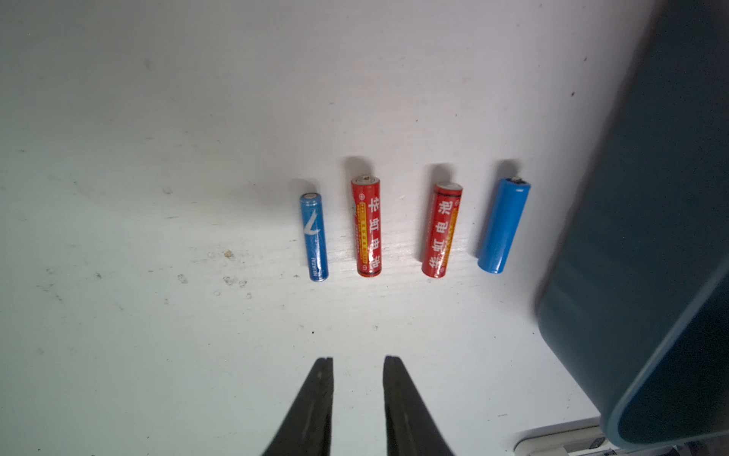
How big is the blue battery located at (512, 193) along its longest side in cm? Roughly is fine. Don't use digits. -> Five centimetres.
